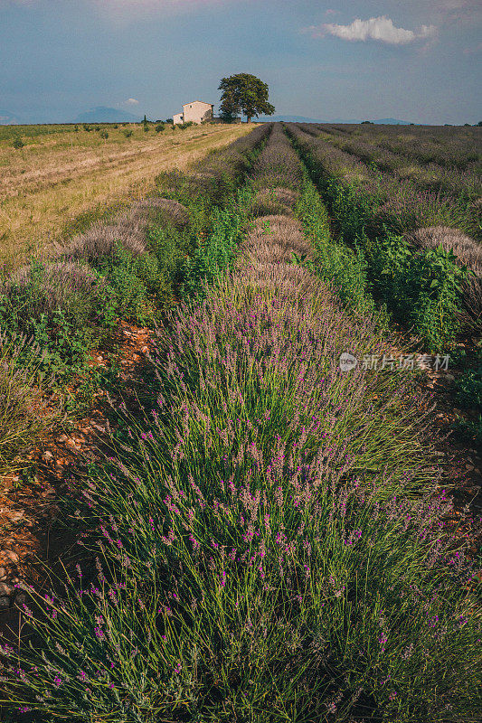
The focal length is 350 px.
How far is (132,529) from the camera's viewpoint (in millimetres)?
1745

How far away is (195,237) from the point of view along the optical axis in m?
7.76

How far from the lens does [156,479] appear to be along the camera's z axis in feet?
6.76

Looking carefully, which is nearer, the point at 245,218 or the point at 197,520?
the point at 197,520

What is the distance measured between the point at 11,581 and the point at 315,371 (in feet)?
7.73

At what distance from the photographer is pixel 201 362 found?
2809mm

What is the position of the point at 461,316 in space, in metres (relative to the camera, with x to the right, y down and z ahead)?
(2.87, -0.58, 4.51)

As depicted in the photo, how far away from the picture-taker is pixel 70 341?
378cm

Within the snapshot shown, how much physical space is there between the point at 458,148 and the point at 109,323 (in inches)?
710

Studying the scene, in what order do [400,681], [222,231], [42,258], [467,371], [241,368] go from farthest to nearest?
[222,231], [42,258], [467,371], [241,368], [400,681]

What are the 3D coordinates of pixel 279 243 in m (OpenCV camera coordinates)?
(0.65, -1.97, 5.78)

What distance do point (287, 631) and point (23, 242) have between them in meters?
8.43

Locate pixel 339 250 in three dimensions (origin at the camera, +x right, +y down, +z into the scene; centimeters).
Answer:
(156, -175, 549)

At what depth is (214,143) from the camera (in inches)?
1038

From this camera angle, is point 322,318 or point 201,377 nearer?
point 201,377

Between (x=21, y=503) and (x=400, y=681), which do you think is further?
(x=21, y=503)

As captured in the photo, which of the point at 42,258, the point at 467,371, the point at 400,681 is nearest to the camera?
the point at 400,681

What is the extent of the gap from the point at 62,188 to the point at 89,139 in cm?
2214

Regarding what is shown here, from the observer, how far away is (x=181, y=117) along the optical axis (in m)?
70.7

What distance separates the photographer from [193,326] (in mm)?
3070

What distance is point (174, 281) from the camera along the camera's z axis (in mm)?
6305

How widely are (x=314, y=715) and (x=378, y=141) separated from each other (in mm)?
24890

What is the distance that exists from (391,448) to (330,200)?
10.5 meters
